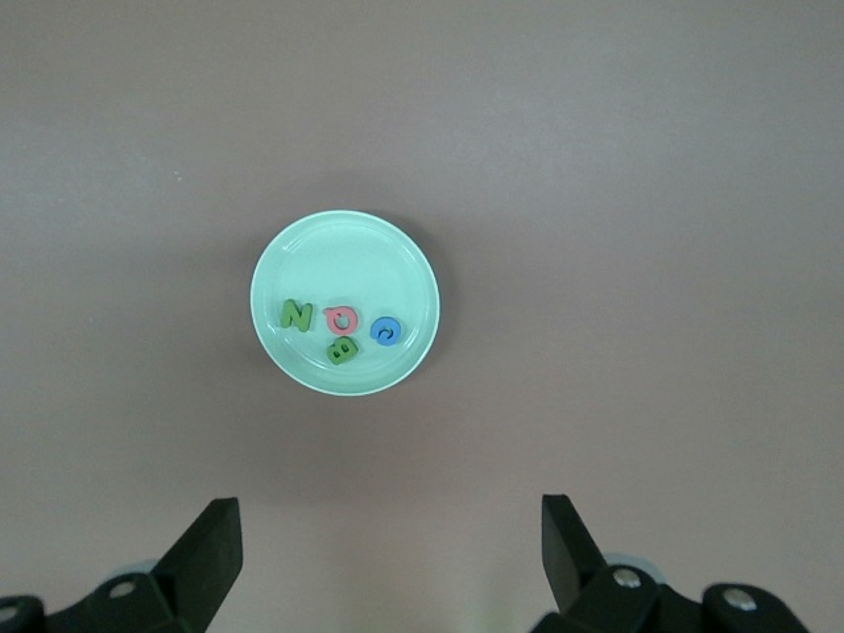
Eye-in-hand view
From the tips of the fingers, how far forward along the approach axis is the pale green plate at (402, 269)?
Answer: 38.8 cm
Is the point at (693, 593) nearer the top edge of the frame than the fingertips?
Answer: No
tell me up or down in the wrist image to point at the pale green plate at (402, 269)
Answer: Up
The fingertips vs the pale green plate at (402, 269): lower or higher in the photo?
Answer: Lower
